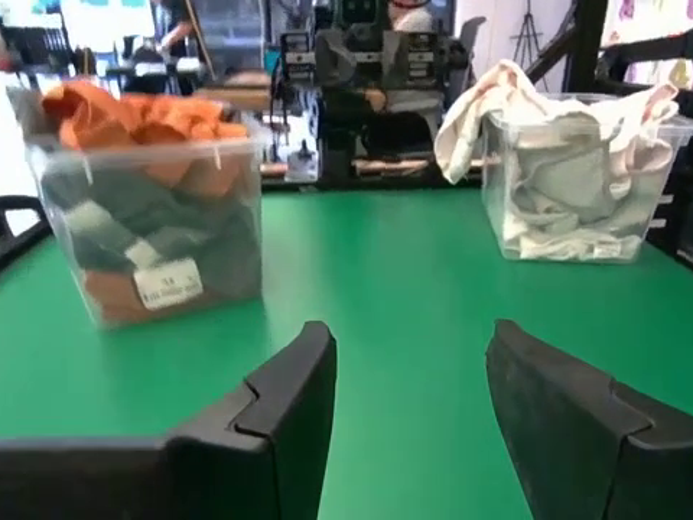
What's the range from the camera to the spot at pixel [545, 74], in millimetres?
around 690 mm
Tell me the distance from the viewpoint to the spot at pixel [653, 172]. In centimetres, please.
around 43.4 cm
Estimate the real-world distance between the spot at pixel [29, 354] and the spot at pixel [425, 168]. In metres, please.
around 0.583 m
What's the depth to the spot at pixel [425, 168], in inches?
around 29.8 in
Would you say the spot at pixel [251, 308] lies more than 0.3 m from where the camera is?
yes
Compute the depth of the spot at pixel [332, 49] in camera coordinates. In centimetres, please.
around 50.9 cm
